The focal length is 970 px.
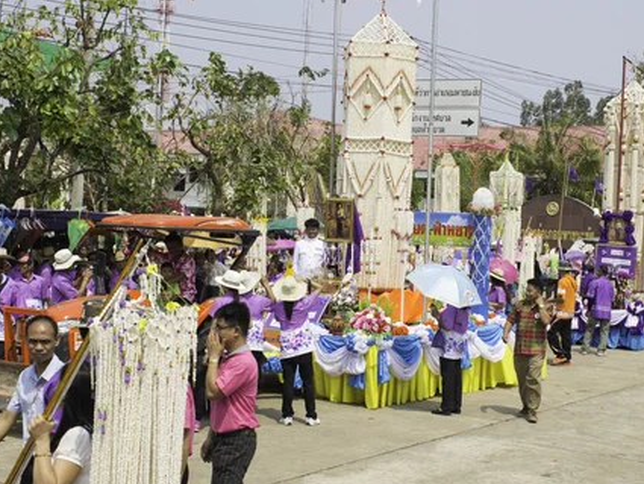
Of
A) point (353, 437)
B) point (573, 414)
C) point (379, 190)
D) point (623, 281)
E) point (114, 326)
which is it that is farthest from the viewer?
point (623, 281)

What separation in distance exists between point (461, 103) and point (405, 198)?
7463 mm

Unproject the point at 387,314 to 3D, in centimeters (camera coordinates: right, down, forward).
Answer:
(87, 97, 1280)

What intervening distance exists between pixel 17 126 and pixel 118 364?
10824mm

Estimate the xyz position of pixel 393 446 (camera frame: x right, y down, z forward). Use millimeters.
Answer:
(721, 2072, 9741)

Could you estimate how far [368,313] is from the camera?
466 inches

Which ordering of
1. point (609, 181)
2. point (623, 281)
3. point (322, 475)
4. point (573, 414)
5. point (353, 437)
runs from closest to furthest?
point (322, 475), point (353, 437), point (573, 414), point (623, 281), point (609, 181)

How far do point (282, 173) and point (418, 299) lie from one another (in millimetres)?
11381

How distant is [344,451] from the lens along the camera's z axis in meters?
9.46

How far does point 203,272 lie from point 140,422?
9642mm

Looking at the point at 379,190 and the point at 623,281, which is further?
the point at 623,281

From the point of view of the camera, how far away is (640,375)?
51.7 ft

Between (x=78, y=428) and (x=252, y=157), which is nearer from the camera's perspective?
(x=78, y=428)

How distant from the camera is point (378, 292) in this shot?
16448 mm

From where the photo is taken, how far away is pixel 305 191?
3520 centimetres

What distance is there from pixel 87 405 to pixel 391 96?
1344 cm

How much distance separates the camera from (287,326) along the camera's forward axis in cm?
1066

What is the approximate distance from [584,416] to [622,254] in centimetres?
937

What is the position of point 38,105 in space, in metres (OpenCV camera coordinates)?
(-3.94, -1.90, 13.73)

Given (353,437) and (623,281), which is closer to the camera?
(353,437)

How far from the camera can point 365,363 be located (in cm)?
1161

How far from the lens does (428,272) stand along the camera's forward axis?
11048mm

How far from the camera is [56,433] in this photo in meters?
4.39
